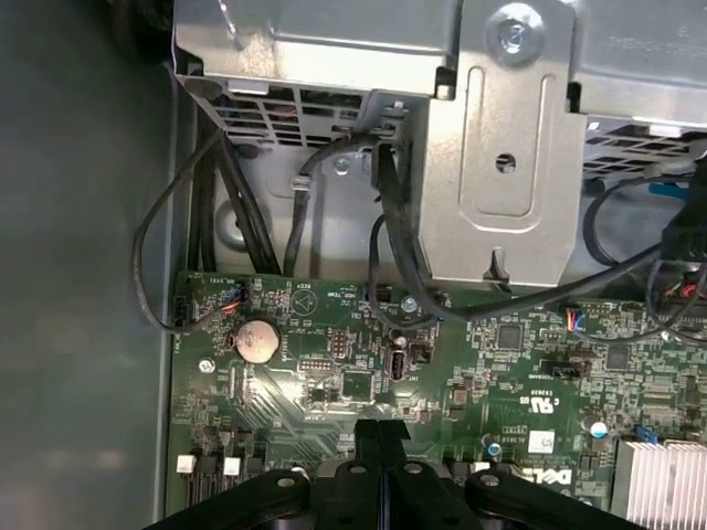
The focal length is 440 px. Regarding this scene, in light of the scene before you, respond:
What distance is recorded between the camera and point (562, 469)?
0.743 feet

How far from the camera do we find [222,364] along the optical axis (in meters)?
0.211

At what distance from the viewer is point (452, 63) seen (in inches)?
5.09

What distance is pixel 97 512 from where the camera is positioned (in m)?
0.149

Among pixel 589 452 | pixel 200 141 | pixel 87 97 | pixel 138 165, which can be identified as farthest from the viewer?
pixel 589 452

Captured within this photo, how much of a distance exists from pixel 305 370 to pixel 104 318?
0.098m

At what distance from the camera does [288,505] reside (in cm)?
10.1

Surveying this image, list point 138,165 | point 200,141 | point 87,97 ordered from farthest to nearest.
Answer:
1. point 200,141
2. point 138,165
3. point 87,97

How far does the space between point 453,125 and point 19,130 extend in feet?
0.364

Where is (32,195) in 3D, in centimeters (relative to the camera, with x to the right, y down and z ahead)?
(-7.8, -1.8, 10.5)

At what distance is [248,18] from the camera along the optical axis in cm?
12.2

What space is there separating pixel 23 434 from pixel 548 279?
0.147 metres

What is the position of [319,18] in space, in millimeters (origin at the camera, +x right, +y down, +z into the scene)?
(-9, -72, 124)

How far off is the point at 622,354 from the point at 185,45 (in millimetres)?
239

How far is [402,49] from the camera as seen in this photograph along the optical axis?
0.127 metres

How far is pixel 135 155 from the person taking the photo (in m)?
0.159

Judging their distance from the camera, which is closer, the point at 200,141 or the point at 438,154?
the point at 438,154

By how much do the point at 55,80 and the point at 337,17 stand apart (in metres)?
0.077

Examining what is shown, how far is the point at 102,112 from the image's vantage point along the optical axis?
134 mm

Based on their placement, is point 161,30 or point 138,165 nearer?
point 161,30

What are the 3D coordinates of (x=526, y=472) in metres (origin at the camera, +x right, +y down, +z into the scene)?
(0.090, 0.104, 0.225)

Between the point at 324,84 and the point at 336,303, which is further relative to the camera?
the point at 336,303

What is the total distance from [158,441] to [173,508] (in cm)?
3.7
